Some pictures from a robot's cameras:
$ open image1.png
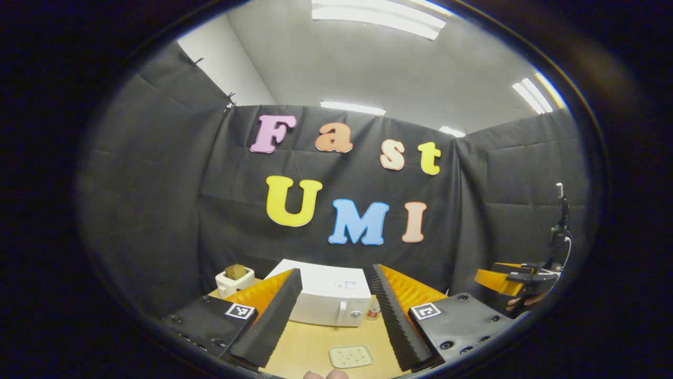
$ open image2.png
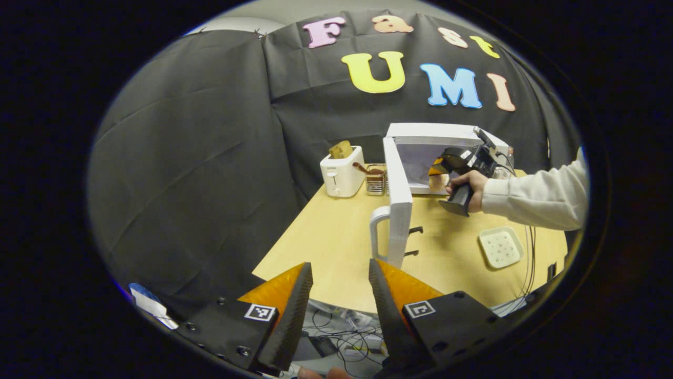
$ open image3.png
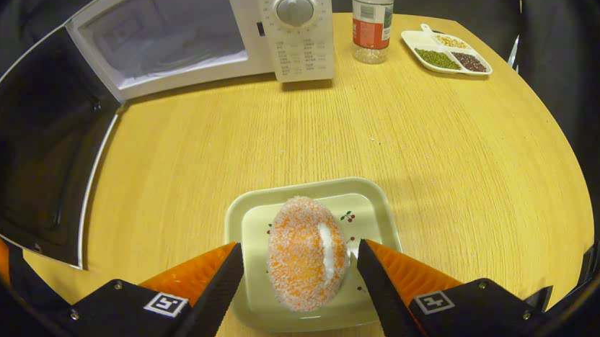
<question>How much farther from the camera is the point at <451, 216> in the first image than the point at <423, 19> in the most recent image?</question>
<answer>66.5 cm.</answer>
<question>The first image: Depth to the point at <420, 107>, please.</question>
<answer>Approximately 249.8 cm.</answer>
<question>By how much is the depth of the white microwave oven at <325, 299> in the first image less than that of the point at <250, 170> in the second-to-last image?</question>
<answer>28.5 cm.</answer>
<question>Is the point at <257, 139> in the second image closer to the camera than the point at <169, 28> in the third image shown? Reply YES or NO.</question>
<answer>NO.</answer>
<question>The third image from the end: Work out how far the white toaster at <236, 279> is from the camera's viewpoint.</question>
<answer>Approximately 60.7 cm.</answer>
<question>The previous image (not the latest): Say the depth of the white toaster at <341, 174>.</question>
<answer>Approximately 64.9 cm.</answer>
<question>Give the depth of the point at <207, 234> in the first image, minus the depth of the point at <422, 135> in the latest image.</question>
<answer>59.3 cm.</answer>
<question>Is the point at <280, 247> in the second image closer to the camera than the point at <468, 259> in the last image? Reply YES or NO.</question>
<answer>NO.</answer>
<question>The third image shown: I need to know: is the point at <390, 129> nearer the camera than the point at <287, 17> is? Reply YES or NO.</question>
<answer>NO.</answer>
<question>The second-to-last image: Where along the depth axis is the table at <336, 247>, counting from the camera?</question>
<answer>Approximately 48.6 cm.</answer>
